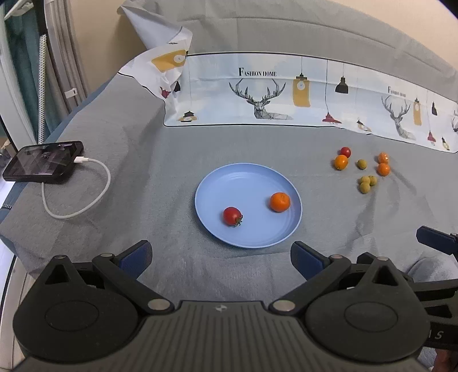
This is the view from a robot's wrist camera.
whats closer to the camera the phone or the printed pillowcase
Tell me briefly.
The phone is in front.
What gripper opening do I need for the red cherry tomato? Tell me briefly.
1.3 in wide.
What's the grasp width for the small orange? Tell me briefly.
Something like 1.6 in.
How far is the phone at column 43, row 164 away from the blue plate at column 217, row 183? Tell me briefly.
Looks like 12.5 in.
I'd like the distance from the camera to the blue plate. Tell me briefly.
Approximately 16.6 in.
Say how far the small orange at column 280, row 202 is from the printed pillowcase at column 286, row 94. Tell me briefly.
Estimated: 18.2 in.
